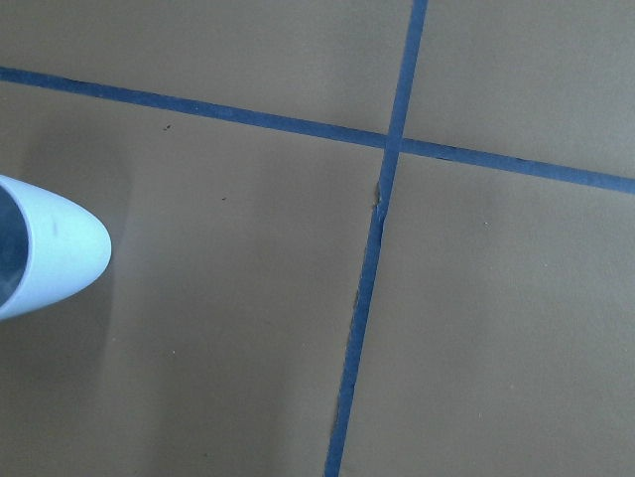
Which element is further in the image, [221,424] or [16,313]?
[221,424]

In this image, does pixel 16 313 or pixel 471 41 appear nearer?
pixel 16 313

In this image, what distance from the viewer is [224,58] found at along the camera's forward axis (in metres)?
0.324

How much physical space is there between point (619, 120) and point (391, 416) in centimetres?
25.7

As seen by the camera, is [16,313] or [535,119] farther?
[535,119]

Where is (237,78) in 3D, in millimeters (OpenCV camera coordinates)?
(-57, -112, 323)

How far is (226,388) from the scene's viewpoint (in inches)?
12.42

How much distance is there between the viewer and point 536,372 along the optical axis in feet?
1.020

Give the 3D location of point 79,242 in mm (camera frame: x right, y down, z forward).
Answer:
(-137, 3, 263)

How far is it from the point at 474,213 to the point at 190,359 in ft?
0.721

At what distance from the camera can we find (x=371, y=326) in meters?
0.314

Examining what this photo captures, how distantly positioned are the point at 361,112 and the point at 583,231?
6.79 inches

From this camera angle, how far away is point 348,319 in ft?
1.033

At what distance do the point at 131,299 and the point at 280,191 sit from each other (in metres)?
0.128

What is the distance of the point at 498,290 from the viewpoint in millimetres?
313

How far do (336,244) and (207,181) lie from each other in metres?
0.100

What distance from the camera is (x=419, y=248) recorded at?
1.035 ft

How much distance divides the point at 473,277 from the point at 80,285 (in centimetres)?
25.6

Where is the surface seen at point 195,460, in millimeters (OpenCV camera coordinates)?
(-84, 153, 314)

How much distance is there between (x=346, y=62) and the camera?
1.054ft

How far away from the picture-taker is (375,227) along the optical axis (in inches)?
12.47
